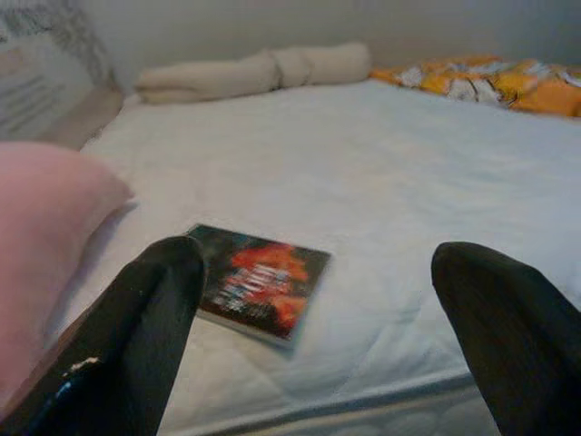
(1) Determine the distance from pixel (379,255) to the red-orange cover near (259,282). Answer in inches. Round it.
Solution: 6 in.
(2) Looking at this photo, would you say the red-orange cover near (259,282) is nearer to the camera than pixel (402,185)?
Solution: Yes.
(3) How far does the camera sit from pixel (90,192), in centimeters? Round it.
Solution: 49 cm.
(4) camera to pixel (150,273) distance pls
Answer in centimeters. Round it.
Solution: 7 cm.
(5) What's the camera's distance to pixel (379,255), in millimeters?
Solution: 471 mm.
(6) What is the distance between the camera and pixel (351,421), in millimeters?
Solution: 384 mm.
